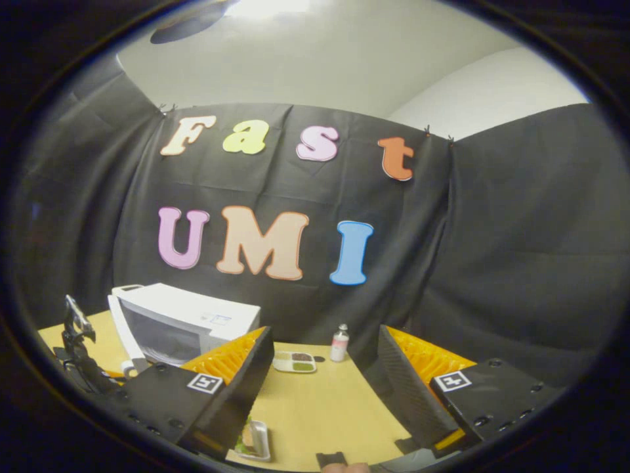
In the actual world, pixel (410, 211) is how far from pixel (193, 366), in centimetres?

102.7

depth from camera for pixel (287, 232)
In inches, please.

34.8

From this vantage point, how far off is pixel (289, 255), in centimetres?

87.7

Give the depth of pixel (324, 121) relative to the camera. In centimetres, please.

94.6

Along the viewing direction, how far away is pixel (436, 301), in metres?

0.821

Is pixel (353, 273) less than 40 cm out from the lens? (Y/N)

N.

